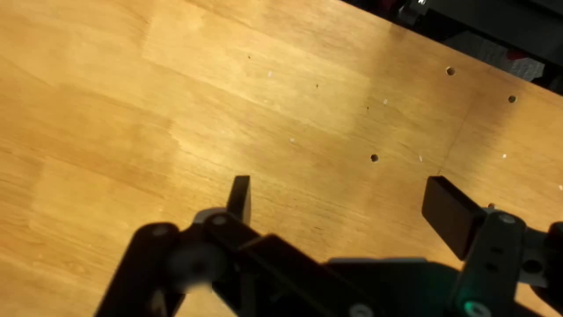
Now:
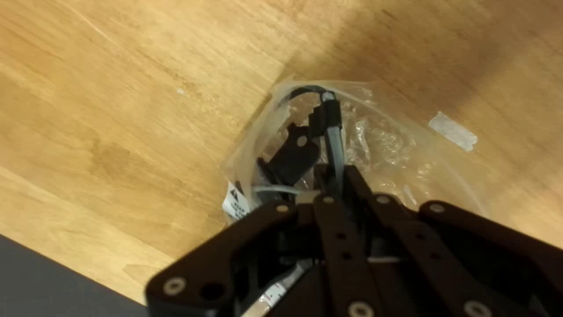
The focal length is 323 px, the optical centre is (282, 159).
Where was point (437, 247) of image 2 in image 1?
on the gripper
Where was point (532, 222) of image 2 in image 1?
out of view
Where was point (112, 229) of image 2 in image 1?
out of view
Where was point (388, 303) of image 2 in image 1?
on the gripper
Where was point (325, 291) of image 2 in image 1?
on the gripper
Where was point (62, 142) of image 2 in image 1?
out of view
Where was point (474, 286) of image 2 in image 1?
on the gripper
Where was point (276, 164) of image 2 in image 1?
moved
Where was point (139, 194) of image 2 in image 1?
out of view
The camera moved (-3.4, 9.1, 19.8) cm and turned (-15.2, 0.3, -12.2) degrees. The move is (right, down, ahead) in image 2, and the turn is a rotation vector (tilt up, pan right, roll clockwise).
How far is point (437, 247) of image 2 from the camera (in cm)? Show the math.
Same point in image 1: it moves with the camera, so can't triangulate
Estimated depth: about 9.2 cm
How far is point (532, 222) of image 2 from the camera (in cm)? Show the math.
Same point in image 1: out of view, so can't triangulate
Estimated depth: about 26.8 cm
